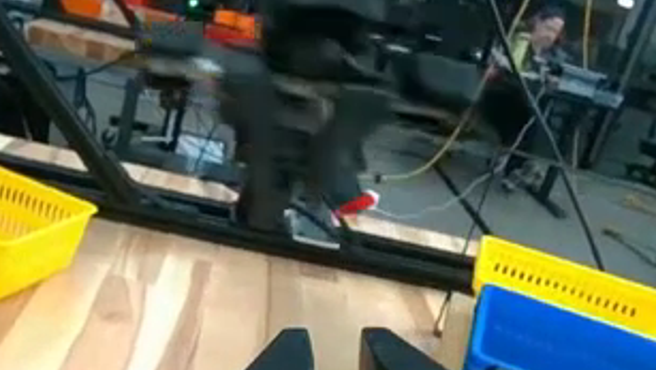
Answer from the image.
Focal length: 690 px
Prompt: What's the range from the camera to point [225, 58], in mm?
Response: 358

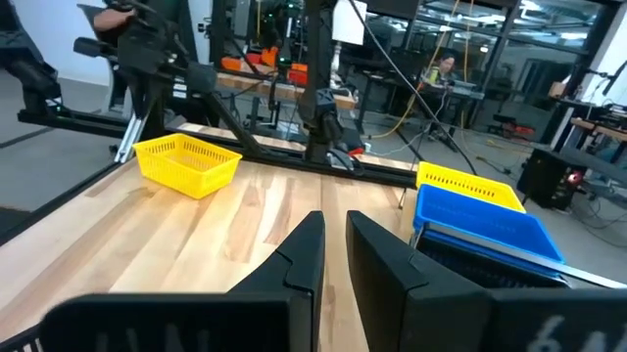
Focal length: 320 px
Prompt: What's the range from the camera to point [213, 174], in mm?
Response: 510

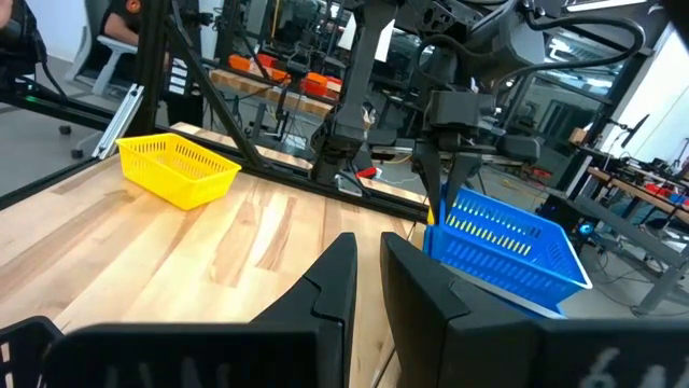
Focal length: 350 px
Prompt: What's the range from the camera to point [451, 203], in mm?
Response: 377

